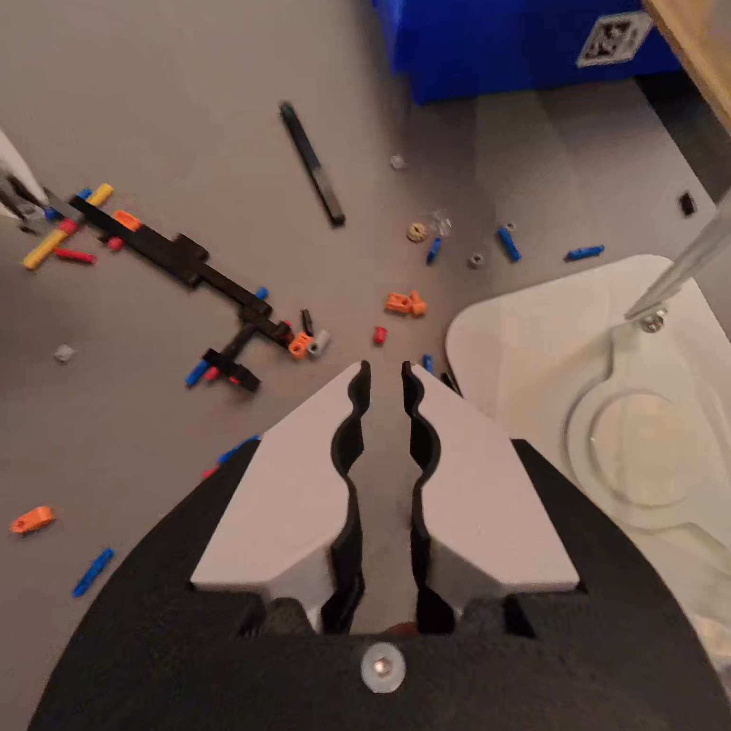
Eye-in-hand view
The spot at (405, 199): less than 5.6 in from camera? Reply YES or NO.
NO
Is the spot at (107, 184) farther from the camera than the spot at (284, 523), or is it the other way around?
The spot at (107, 184)
Is the spot at (246, 247) less than 6.1 in from the camera? Reply YES or NO.
NO
Please report how much more distance separates the camera from the spot at (517, 275) than from the spot at (391, 554).
2.0 in
